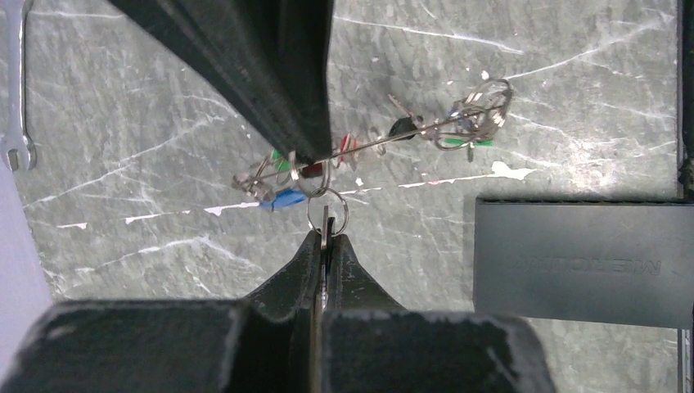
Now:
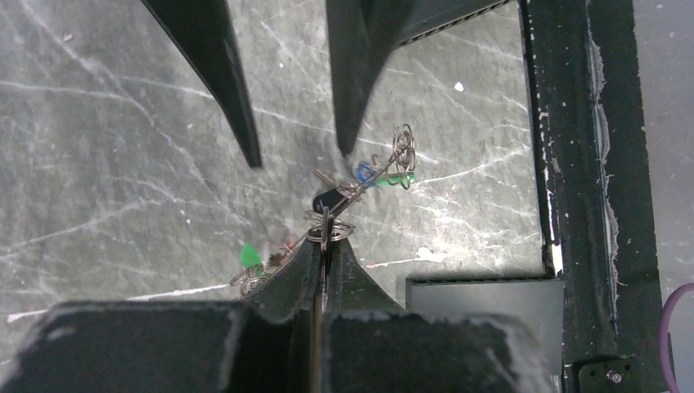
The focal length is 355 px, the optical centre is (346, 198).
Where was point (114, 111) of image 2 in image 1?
hidden
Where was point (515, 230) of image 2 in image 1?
[635, 138]
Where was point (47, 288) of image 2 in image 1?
[147, 197]
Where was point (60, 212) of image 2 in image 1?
[149, 131]
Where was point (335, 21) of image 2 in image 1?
moved
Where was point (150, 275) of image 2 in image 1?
[221, 188]
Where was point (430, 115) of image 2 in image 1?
out of view
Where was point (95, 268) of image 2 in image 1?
[178, 180]
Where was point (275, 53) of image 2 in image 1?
out of view
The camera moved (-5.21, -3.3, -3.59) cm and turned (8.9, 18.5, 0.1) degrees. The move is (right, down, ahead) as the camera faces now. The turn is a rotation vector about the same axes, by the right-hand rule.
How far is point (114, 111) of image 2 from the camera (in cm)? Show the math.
In image 1: hidden, so can't triangulate
Estimated depth ≈ 34.0 cm
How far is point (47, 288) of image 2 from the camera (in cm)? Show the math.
In image 1: (147, 197)
Lens distortion: small
Without the rotation = (147, 197) rotated by (-8.9, -18.5, -0.1) degrees = (-50, 262)
Shift in x = -50 - 47 = -97 px
Pixels from centre = -50 - 346 = -396 px
Depth = (focal length × move right - pixels from centre × move ahead) / shift = (355 × (-5.21) - (-396) × (-3.59)) / (-97) = (-1849.55 - 1421.64) / (-97) = -3271.19 / (-97) = 33.7 cm
